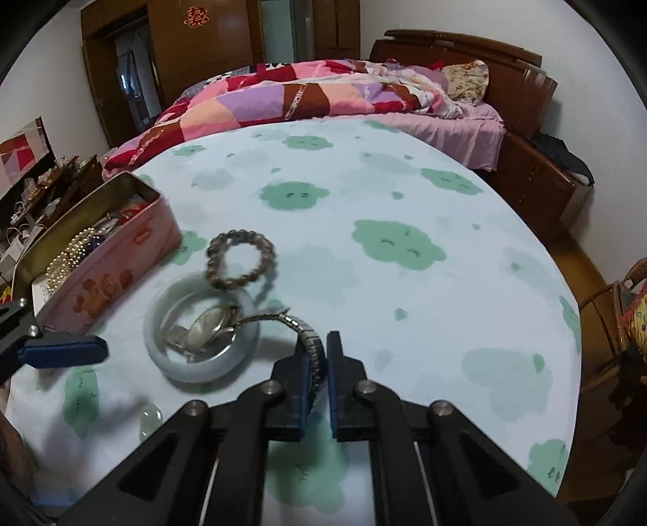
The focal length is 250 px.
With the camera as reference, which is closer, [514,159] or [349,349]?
[349,349]

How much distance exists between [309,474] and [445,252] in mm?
166

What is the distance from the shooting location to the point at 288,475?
3.40 inches

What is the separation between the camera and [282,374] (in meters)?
0.088

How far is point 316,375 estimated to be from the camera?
3.95 inches

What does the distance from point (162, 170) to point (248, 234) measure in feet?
0.759

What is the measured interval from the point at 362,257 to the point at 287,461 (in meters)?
0.134

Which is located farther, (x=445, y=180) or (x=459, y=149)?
(x=459, y=149)

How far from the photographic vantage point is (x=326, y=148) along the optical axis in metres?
0.277

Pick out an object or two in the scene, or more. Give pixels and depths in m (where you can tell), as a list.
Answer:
- bed (324, 93): 0.790 m
- brown beaded bracelet (241, 259)
- round table (404, 194): 0.210 m

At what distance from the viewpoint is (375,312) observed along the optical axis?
14.2 cm

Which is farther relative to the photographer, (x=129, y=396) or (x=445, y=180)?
(x=445, y=180)

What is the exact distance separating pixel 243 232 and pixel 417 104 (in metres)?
1.159

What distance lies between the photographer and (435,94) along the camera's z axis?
0.852 metres

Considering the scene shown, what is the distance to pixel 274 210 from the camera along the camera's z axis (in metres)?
0.210

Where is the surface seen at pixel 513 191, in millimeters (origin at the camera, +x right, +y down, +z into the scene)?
(1118, -477, 1005)

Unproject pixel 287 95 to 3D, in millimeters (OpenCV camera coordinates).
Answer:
(-105, -677, 747)

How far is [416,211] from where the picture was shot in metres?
0.196
